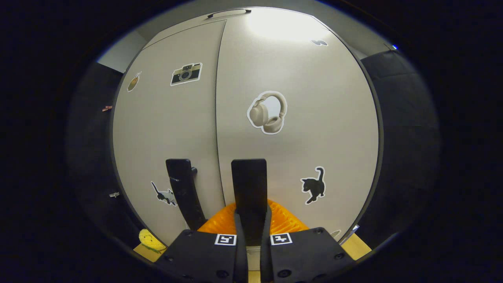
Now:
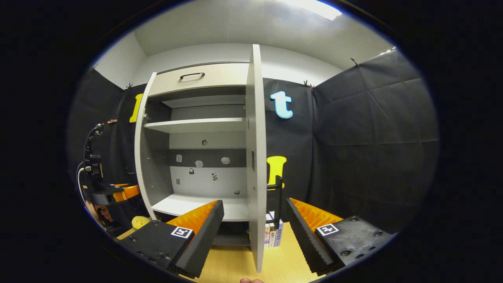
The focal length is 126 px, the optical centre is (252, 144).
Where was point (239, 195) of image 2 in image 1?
hidden
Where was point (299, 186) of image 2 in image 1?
hidden
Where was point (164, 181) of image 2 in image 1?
hidden
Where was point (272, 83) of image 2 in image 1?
hidden
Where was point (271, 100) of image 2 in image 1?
hidden
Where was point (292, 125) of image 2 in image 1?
hidden
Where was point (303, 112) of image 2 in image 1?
hidden
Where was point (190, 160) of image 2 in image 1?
hidden
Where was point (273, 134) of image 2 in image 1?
hidden
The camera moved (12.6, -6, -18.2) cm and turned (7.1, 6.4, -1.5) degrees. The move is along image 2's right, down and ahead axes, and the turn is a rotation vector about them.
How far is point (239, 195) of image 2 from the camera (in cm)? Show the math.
Match in image 1: hidden, so can't triangulate
Estimated depth ≈ 71.6 cm
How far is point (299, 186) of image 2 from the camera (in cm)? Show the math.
Match in image 1: hidden, so can't triangulate
Estimated depth ≈ 100.6 cm
